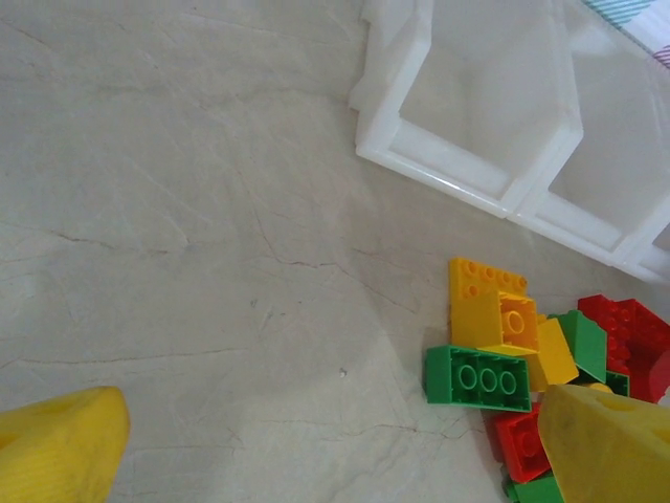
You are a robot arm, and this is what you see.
[request] Left or right of the claw is the green cube @ (618, 381)? Use a full sentence.
[reply] To grasp the green cube @ (618, 381), the jaws have to slide right.
[request] How far does the hand have to reach forward to get level with the green cube @ (618, 381) in metres? Use a full sentence.
[reply] Along where the gripper points, the separation between its tips and the green cube @ (618, 381) is 0.149 metres.
[request] Fingertips to the hollow yellow-orange brick @ (552, 366): how far in metres? Use a full sentence.
[reply] The separation between the fingertips and the hollow yellow-orange brick @ (552, 366) measures 0.213 metres.
[request] need to line the fingers up with the green brick @ (468, 377), which way, left or right? Use a full sentence.
[reply] Relative to my fingers, the green brick @ (468, 377) is on my right.
[request] How much more forward travel do the fingers need to be level with the green brick @ (468, 377) in metres? Use a full sentence.
[reply] Only counting the approach direction, the green brick @ (468, 377) is forward of the fingertip plane by 0.112 metres.
